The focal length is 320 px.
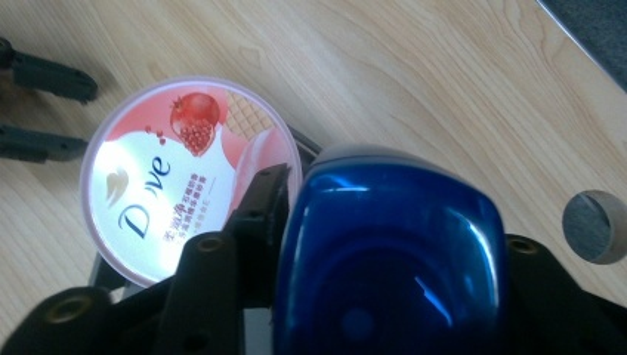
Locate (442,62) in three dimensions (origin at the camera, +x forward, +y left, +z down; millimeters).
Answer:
(226, -92, -82)

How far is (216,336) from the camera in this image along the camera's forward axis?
0.051 m

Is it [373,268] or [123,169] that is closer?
[373,268]

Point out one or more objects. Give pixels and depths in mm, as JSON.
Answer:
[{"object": "Dove tub", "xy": [190, 178], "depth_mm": 139}]

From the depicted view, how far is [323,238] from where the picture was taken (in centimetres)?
6.6

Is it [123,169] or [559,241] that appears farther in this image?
[559,241]

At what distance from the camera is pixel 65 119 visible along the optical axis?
213mm

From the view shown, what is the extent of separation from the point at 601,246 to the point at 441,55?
0.562 ft

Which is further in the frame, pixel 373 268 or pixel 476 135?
pixel 476 135

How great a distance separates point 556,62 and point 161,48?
280 millimetres

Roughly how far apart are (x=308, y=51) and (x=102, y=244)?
0.170 metres

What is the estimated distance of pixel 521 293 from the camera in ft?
0.200

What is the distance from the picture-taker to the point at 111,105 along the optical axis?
0.215 m

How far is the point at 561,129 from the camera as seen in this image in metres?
0.223

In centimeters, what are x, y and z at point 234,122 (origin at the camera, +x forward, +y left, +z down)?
(14.4, 3.5, -2.5)

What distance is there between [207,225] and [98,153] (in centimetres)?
5.8

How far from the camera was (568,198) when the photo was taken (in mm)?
218

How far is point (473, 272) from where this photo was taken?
0.064 meters
